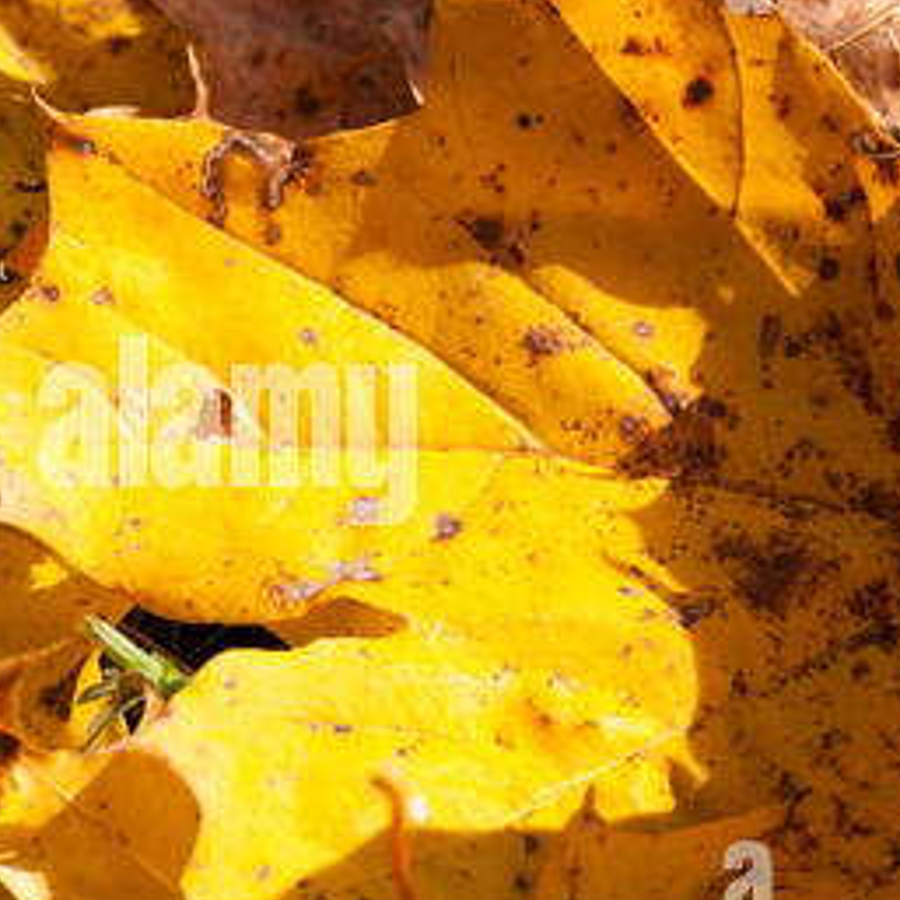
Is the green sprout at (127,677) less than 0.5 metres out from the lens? yes
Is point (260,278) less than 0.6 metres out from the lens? yes
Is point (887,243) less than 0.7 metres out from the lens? yes
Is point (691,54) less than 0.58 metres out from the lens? yes
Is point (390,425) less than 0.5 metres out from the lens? yes
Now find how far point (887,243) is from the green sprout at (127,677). That's roughly 9.7 centimetres.
